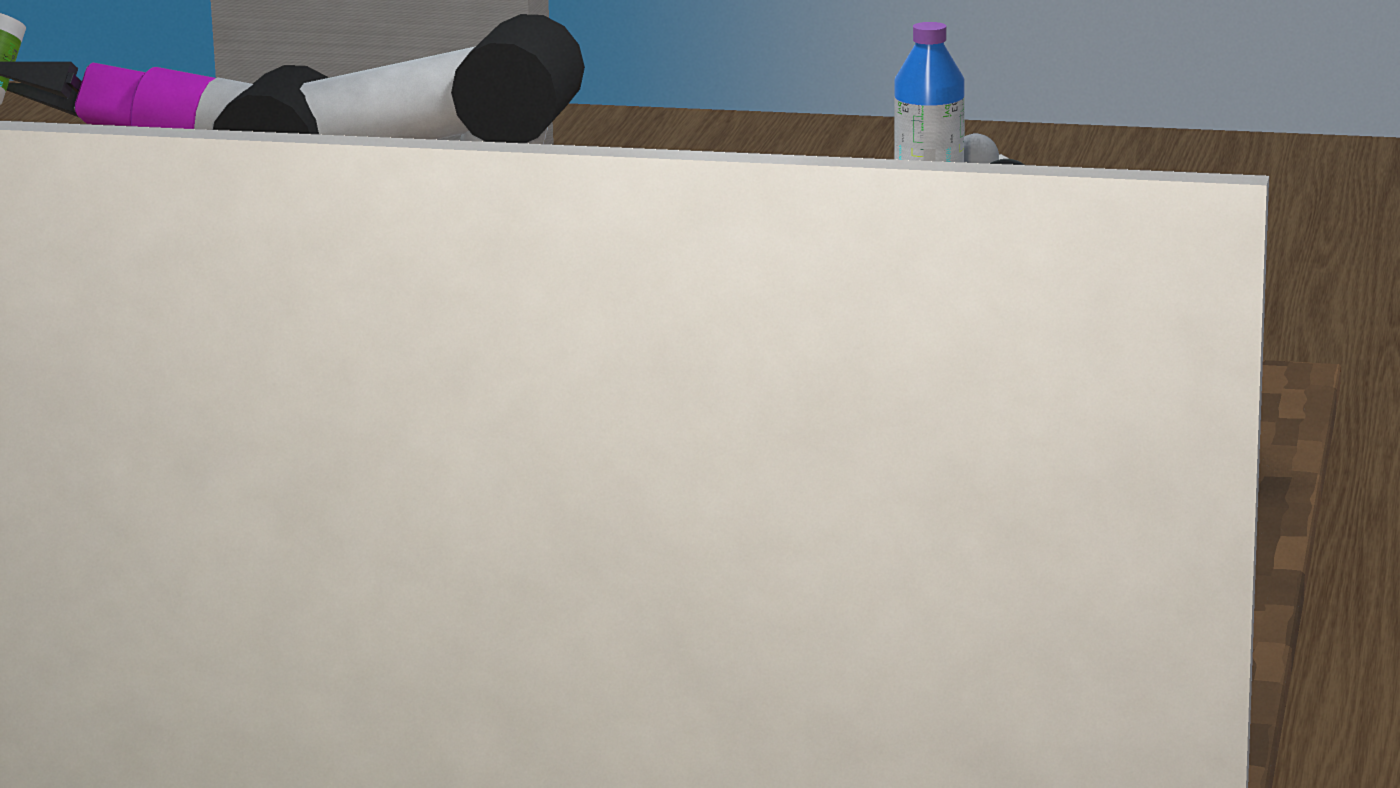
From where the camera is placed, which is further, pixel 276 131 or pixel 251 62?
pixel 251 62

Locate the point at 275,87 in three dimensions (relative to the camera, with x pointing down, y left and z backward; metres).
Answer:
(-0.283, 0.392, -3.403)

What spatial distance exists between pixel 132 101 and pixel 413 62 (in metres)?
0.270

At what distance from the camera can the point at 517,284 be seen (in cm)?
232.2

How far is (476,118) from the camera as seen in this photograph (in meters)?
3.382

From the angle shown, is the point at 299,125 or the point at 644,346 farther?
the point at 299,125

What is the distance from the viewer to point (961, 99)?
130.38 inches

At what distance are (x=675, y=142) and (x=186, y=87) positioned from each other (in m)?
3.959

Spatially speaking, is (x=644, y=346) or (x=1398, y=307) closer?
(x=644, y=346)

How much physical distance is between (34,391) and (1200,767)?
0.797 metres

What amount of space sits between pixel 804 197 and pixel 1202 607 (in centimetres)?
35.7

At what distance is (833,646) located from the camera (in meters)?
2.360

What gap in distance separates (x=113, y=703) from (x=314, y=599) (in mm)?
172

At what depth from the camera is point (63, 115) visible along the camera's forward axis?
25.093 feet

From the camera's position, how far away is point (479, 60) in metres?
3.362

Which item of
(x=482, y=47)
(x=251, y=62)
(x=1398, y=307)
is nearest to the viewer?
(x=482, y=47)

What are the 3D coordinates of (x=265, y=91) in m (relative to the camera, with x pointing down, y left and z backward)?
(-0.278, 0.400, -3.391)

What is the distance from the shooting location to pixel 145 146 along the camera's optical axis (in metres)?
2.346

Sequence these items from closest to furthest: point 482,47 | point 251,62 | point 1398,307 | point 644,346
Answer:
1. point 644,346
2. point 482,47
3. point 251,62
4. point 1398,307

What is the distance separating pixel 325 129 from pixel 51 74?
27.8 centimetres

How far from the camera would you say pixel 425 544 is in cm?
239.9

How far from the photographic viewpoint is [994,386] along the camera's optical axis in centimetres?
227.6

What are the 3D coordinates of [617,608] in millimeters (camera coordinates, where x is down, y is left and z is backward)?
(139, 53, -2385)
